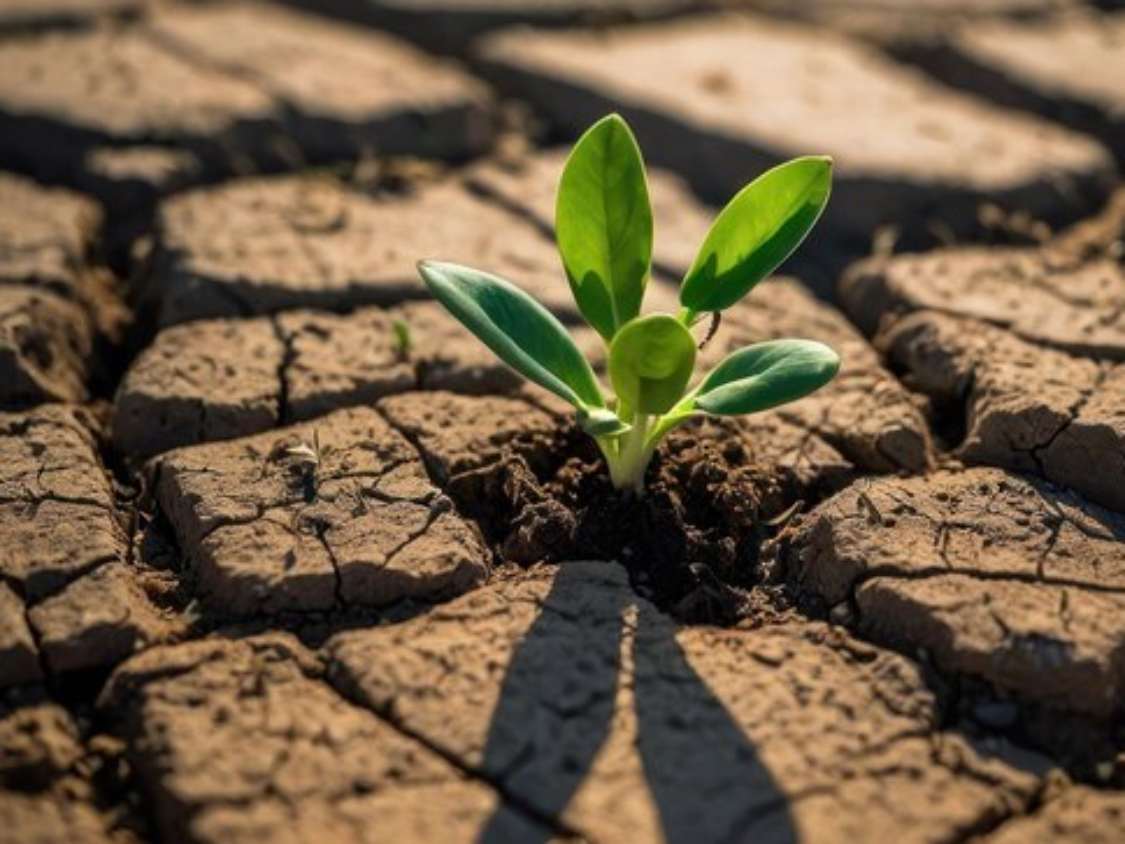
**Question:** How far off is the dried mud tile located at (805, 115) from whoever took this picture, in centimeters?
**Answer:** It's about 54.3 cm away.

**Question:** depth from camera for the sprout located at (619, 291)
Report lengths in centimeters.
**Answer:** Estimated at 37.8 cm.

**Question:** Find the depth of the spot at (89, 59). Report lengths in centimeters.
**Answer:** Estimated at 54.2 cm.

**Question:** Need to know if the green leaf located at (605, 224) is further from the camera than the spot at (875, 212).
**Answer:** no

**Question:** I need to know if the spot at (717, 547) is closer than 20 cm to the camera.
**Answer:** no

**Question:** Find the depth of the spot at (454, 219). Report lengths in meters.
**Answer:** About 0.493 m.

